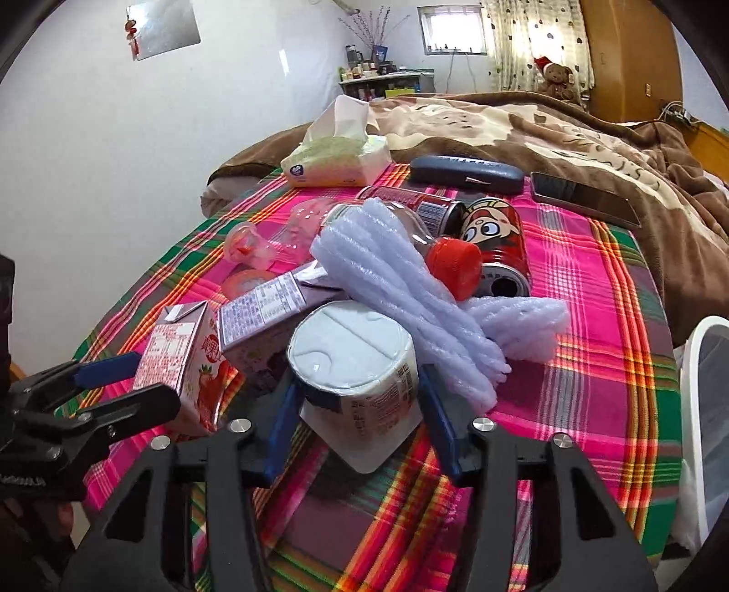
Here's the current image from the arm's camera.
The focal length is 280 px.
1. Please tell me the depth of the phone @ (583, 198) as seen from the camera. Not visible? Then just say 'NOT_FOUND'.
240 millimeters
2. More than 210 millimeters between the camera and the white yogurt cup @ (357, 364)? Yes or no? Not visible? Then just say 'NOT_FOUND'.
No
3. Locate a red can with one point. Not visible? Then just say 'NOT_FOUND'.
(494, 241)
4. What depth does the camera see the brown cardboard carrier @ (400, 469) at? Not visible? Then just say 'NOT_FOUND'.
NOT_FOUND
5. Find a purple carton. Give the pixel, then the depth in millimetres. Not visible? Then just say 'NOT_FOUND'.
(269, 314), 134 millimeters
